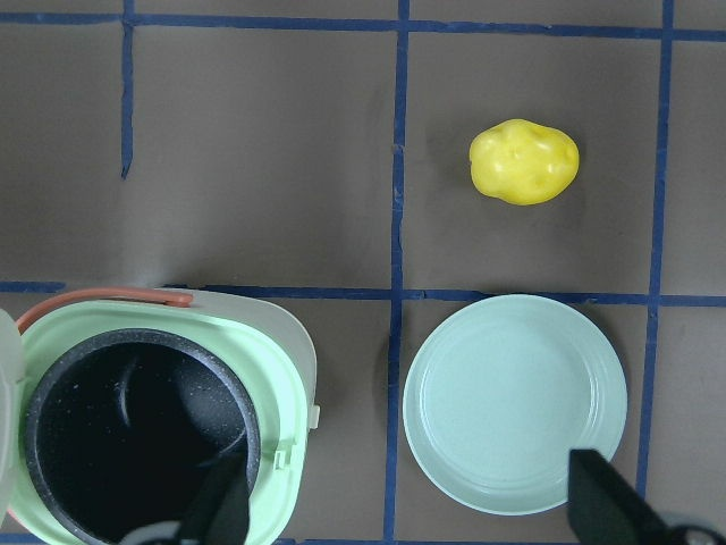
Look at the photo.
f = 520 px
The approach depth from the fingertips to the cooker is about 14.8 cm.
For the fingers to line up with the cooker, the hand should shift 6.4 cm left.
